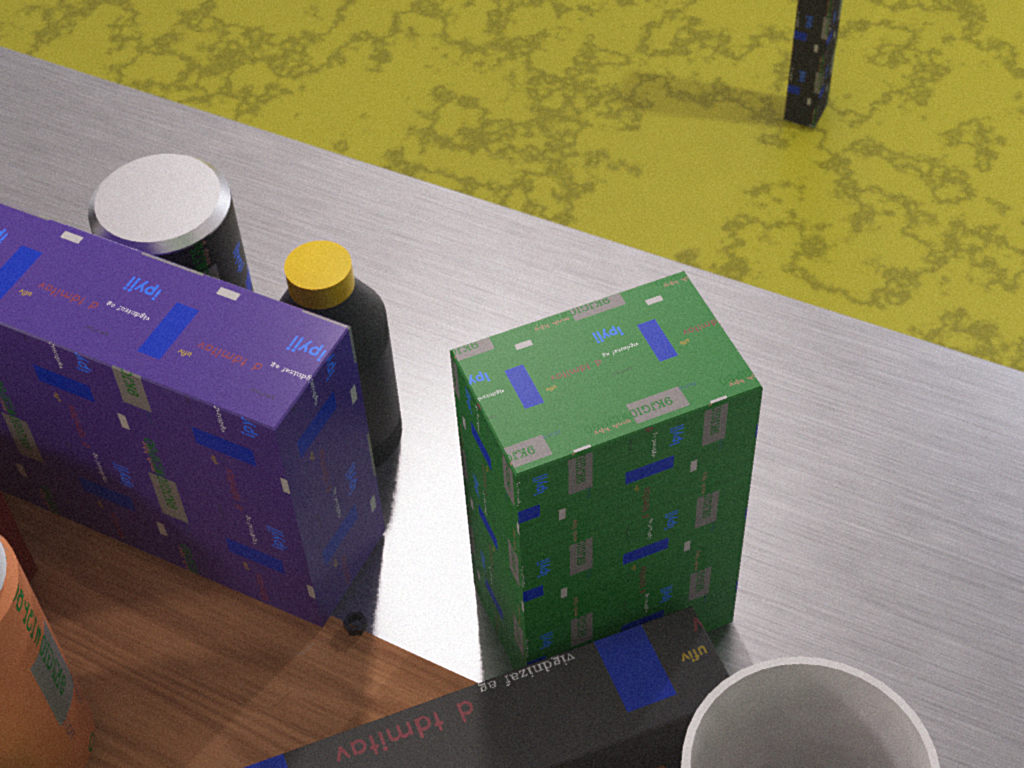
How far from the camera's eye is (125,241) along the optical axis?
0.739 m

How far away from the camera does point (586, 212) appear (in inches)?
86.23

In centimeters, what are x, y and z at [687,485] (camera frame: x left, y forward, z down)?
(-6.9, 64.0, 4.0)

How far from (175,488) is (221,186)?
14.6cm

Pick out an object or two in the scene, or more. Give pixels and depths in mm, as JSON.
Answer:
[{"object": "box", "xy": [606, 468], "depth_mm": 609}]

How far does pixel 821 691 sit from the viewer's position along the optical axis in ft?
2.030

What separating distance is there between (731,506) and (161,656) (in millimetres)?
268

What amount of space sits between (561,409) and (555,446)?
17 mm

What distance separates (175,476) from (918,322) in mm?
1499

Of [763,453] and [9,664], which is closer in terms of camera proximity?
[9,664]

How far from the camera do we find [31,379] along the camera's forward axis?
69.6 cm

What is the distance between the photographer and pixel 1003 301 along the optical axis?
2.062m

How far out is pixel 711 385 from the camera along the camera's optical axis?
61.2 cm

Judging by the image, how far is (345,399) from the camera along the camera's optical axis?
68.4 centimetres

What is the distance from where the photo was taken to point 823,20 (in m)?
2.134

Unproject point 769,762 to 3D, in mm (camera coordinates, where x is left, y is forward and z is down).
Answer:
(-105, 667, 154)

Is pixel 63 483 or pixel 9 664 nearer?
pixel 9 664

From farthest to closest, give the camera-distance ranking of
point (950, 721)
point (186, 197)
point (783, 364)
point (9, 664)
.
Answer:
1. point (783, 364)
2. point (186, 197)
3. point (950, 721)
4. point (9, 664)
